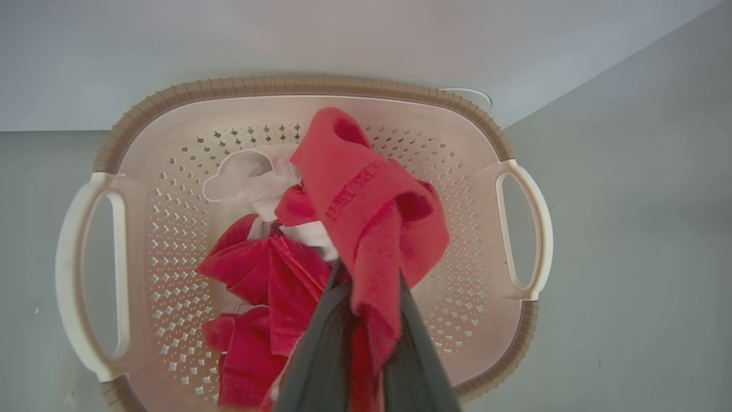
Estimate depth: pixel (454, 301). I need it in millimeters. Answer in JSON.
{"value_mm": 232}
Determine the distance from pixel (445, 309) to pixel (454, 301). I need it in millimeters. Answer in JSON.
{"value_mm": 10}
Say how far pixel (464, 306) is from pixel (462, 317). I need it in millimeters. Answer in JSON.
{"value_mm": 8}
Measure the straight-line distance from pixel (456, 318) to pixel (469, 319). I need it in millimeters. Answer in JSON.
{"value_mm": 11}
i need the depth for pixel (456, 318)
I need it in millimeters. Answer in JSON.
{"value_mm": 225}
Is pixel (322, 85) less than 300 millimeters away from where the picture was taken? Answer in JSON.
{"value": true}
